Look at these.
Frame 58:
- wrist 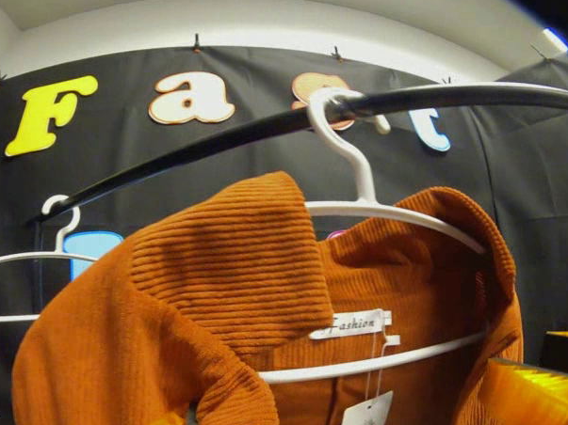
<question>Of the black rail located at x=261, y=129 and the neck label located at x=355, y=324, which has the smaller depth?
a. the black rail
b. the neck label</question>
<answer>b. the neck label</answer>
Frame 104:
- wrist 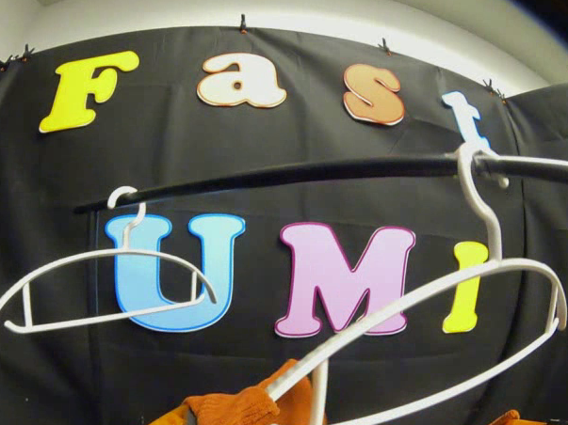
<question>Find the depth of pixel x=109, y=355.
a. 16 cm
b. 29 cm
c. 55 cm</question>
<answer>c. 55 cm</answer>
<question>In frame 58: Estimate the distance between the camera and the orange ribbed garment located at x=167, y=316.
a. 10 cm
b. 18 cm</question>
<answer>a. 10 cm</answer>
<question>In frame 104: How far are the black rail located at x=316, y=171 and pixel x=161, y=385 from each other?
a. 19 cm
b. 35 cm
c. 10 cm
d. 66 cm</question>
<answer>d. 66 cm</answer>
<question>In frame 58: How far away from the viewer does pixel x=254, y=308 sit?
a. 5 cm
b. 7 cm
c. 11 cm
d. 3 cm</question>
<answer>c. 11 cm</answer>
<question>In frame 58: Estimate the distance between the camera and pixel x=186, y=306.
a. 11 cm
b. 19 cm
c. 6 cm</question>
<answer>a. 11 cm</answer>
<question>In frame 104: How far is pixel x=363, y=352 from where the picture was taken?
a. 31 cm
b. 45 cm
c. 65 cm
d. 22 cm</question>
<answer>c. 65 cm</answer>
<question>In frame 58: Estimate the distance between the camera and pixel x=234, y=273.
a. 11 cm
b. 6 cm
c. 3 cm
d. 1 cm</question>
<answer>a. 11 cm</answer>
